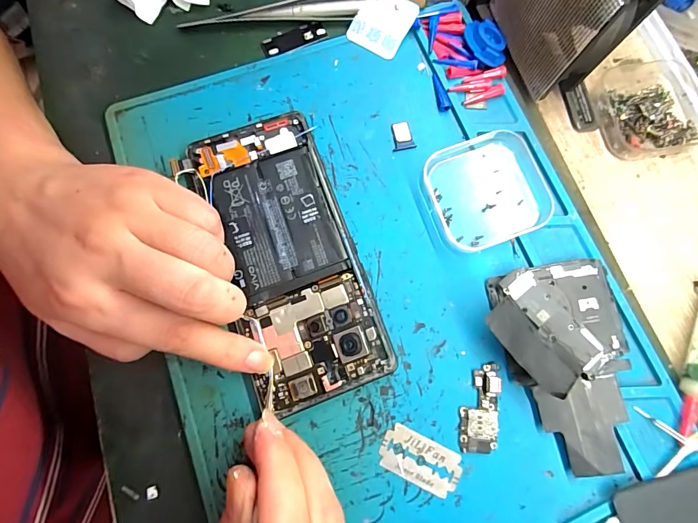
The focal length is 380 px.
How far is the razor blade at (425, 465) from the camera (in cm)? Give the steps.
Edges: (382, 442), (459, 481)
Physical size across the line of sight ≈ 4.4 cm
Size in pixels = sqrt((459 - 382)^2 + (481 - 442)^2) = 86 px
Depth = focal length * physical size / size in pixels = 380 * 4.4 / 86 = 19.4 cm
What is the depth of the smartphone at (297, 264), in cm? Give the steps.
Edges: (232, 129), (339, 393)
Physical size across the line of sight ≈ 16.1 cm
Size in pixels = sqrt((339 - 232)^2 + (393 - 129)^2) = 285 px
Depth = focal length * physical size / size in pixels = 380 * 16.1 / 285 = 21.5 cm
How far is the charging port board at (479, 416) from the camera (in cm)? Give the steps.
Edges: (483, 365), (476, 454)
Physical size across the line of sight ≈ 4.8 cm
Size in pixels = sqrt((483 - 476)^2 + (454 - 365)^2) = 89 px
Depth = focal length * physical size / size in pixels = 380 * 4.8 / 89 = 20.5 cm
